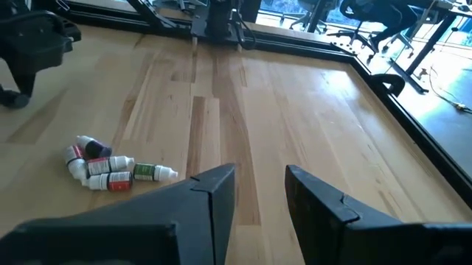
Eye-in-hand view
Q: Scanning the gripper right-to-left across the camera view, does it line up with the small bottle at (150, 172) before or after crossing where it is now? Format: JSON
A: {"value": "after"}
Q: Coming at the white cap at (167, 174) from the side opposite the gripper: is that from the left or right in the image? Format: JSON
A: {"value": "left"}
